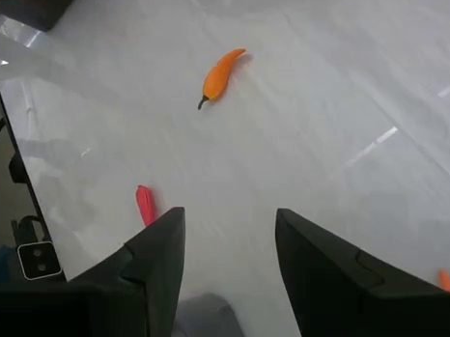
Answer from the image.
measured fingertip distance to the slender orange toy pepper near (x=215, y=82) (inches): 7.8
